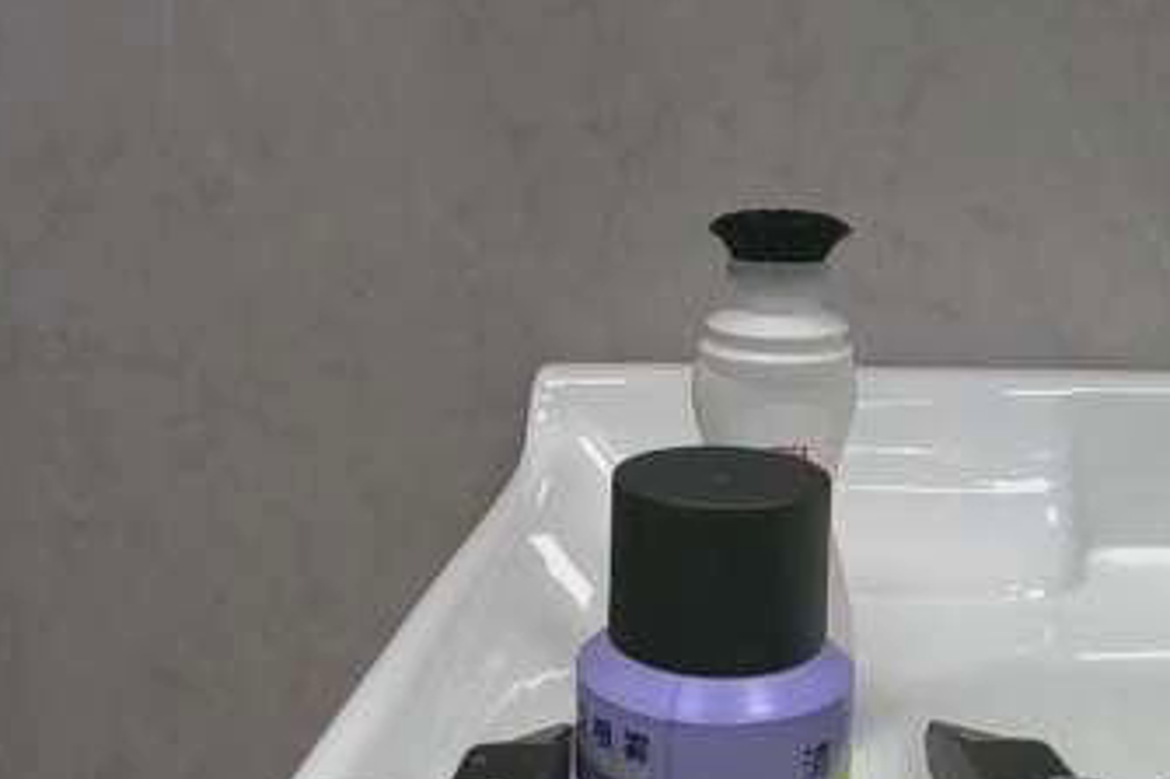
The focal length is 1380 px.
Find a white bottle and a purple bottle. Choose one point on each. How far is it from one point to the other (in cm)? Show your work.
White bottle: at (770, 382), depth ≈ 34.5 cm
Purple bottle: at (717, 682), depth ≈ 19.4 cm
Offset in the image plane ≈ 5.3 cm
Depth offset = 34.5 - 19.4 = 15.1 cm
Distance = √(offset in the image plane² + depth offset²) = √(5.3² + 15.1²) = 16.0 cm
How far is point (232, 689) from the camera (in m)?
0.640
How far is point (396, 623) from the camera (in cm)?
62.3
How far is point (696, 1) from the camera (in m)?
0.538
